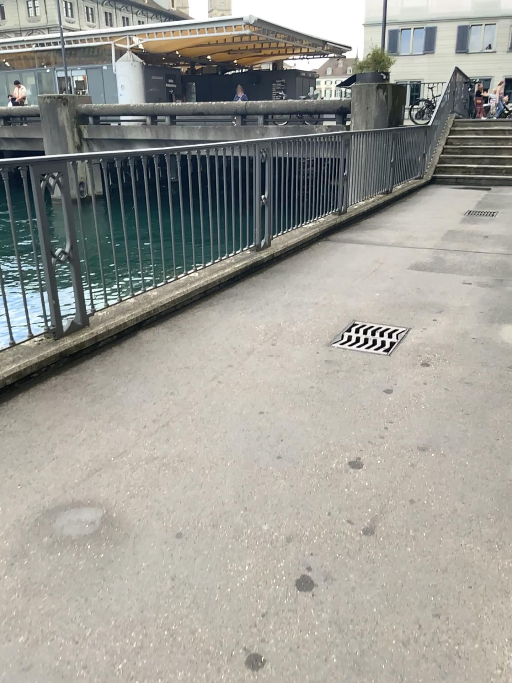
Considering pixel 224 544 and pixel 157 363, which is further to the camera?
pixel 157 363

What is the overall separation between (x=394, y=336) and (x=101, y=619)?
2.64 metres

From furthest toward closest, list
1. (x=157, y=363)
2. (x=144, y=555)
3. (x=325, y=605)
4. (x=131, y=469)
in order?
(x=157, y=363) → (x=131, y=469) → (x=144, y=555) → (x=325, y=605)

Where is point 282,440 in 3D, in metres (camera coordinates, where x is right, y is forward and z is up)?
(0.12, 2.51, -0.47)

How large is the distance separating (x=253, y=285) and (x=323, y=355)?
1.58m

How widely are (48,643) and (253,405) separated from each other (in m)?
1.48

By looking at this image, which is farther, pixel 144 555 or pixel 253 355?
pixel 253 355

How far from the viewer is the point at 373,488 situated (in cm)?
217

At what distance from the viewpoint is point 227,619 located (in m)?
1.61

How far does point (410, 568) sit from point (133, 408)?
154cm

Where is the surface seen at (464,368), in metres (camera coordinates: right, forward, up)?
(1.18, 3.21, -0.19)

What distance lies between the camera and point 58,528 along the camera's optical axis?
1969 mm

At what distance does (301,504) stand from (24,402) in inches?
62.0

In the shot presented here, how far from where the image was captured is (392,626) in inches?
61.7

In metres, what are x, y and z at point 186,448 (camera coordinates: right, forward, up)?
(-0.29, 2.45, -0.49)

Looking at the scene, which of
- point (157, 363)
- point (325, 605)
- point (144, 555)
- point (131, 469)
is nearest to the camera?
point (325, 605)

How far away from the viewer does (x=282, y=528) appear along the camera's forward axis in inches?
77.2

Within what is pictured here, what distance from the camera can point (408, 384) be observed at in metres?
3.05

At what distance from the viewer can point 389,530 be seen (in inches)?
76.4

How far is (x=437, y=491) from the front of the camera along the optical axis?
2143mm

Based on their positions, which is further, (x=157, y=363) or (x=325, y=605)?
(x=157, y=363)

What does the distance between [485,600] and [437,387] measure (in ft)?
4.81

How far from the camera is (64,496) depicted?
2.14m
